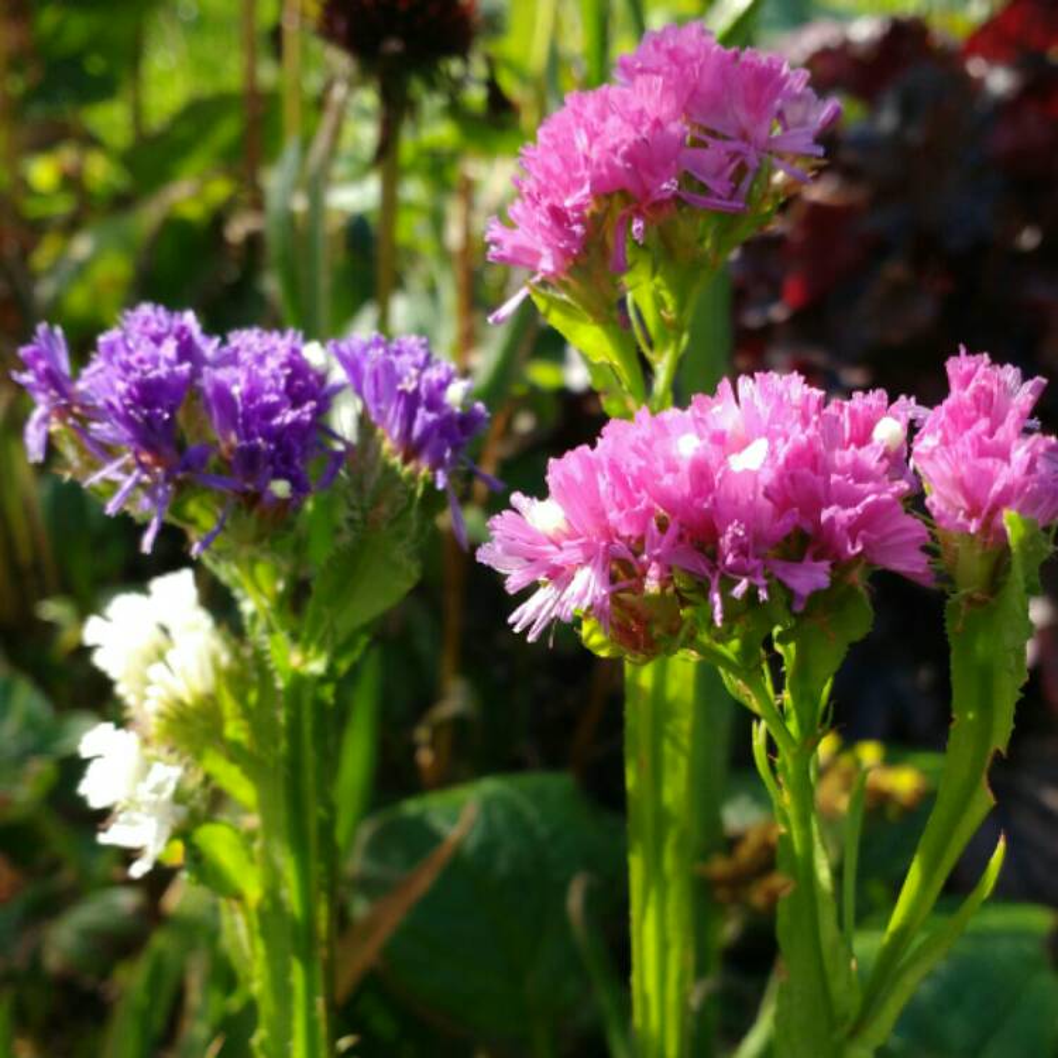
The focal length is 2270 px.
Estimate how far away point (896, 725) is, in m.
0.387
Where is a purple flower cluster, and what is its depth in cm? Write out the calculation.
Pixel: (229, 411)
Edge pixels: (34, 411), (483, 415)
Size in the image = √((483 − 34)² + (415 − 411)²) = 449 px
Real size ≈ 4.2 cm
Distance from the camera = focal length × real size ÷ size in the image = 2270 × 4.2 ÷ 449 = 21.2 cm
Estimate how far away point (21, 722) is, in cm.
32.7
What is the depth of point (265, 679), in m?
0.225
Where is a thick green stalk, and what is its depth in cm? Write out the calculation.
Pixel: (971, 731)
Edge pixels: (865, 1019), (1026, 524)
Size in the image = √((1026 − 865)² + (1019 − 524)²) = 521 px
Real size ≈ 4.4 cm
Distance from the camera = focal length × real size ÷ size in the image = 2270 × 4.4 ÷ 521 = 19.2 cm
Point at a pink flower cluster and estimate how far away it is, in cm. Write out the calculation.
Pixel: (715, 505)
Edge pixels: (478, 556), (906, 463)
Size in the image = √((906 − 478)² + (556 − 463)²) = 438 px
Real size ≈ 3.5 cm
Distance from the camera = focal length × real size ÷ size in the image = 2270 × 3.5 ÷ 438 = 18.1 cm
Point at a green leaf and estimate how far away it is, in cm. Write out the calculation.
Pixel: (494, 900)
Edge pixels: (471, 1033), (517, 776)
Size in the image = √((517 − 471)² + (1033 − 776)²) = 261 px
Real size ≈ 3.4 cm
Distance from the camera = focal length × real size ÷ size in the image = 2270 × 3.4 ÷ 261 = 29.6 cm
